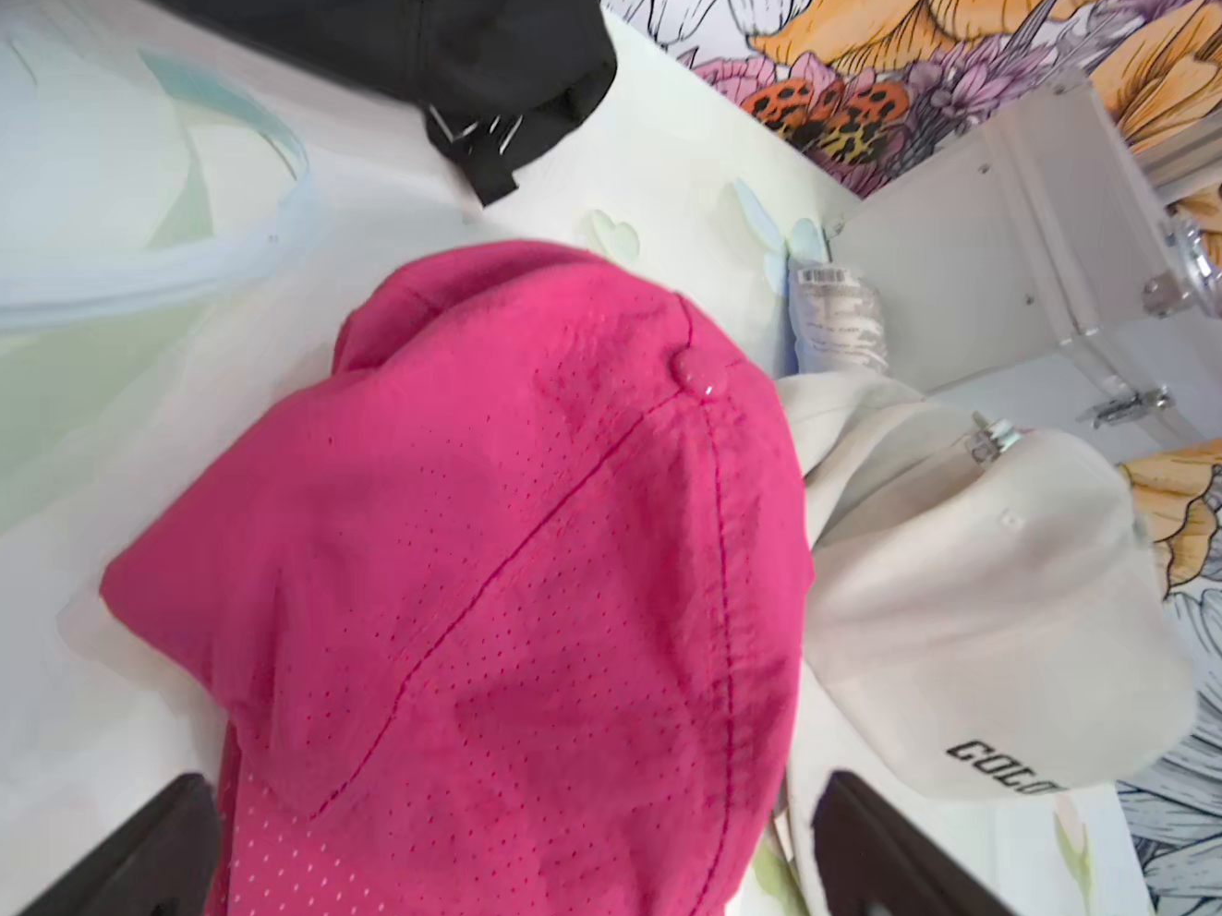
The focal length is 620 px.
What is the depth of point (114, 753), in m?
0.144
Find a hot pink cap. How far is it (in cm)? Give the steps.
Pixel: (477, 578)
Opposite edges: (140, 635), (800, 635)
Apparent span = 800 - 140 = 660 px
Physical span ≈ 14.9 cm
Distance from the camera = focal length × physical span / apparent span = 620 × 14.9 / 660 = 14.0 cm
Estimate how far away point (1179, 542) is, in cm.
55.1
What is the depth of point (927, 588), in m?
0.243
